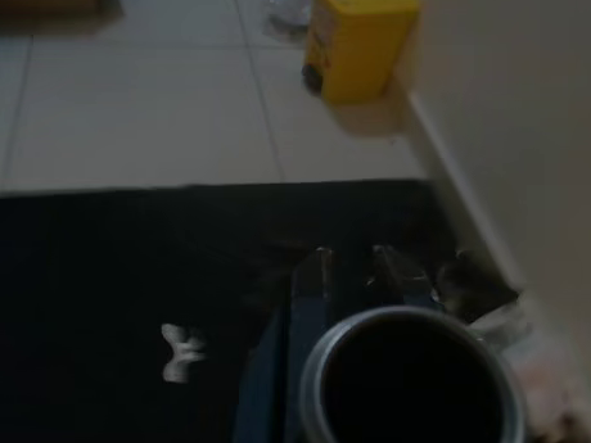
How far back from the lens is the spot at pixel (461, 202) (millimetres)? The camera is 1061 millimetres from the spot at pixel (461, 202).
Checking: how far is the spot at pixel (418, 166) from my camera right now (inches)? Around 48.1 inches.
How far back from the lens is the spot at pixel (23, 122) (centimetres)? Looks like 113.9 centimetres.
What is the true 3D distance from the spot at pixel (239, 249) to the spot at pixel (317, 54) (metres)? About 0.587 metres, straight-line.
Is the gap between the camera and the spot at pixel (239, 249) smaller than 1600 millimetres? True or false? True
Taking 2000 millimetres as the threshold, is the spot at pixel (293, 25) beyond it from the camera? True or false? False
